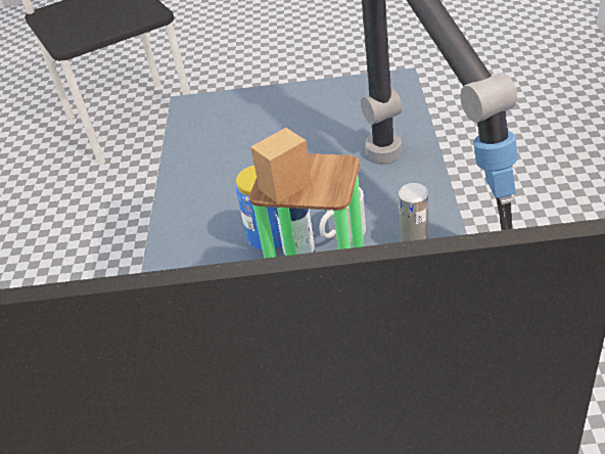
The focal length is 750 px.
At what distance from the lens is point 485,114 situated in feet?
3.72

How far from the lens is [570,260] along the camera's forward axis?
2.215 ft

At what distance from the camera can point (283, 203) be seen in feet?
3.73

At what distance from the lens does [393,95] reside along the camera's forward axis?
1.54 metres

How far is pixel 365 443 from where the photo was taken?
2.813 feet

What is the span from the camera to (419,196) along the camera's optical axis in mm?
1320

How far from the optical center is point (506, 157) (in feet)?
3.85

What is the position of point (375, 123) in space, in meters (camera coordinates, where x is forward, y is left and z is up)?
(1.557, -0.152, 0.216)

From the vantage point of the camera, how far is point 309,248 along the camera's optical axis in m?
1.41

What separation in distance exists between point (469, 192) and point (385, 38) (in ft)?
3.59

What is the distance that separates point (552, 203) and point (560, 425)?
5.279 ft

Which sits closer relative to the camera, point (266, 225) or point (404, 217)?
point (266, 225)

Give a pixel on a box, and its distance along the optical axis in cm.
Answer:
[281,165], 110.4 cm

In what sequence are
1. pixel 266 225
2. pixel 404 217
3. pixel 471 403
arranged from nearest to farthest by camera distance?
pixel 471 403, pixel 266 225, pixel 404 217

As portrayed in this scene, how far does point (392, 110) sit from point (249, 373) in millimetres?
905

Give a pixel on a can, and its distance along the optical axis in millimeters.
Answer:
[413,212], 1333 millimeters

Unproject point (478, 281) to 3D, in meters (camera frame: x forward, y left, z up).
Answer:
(0.689, -0.162, -0.050)

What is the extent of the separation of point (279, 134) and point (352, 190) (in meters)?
0.14
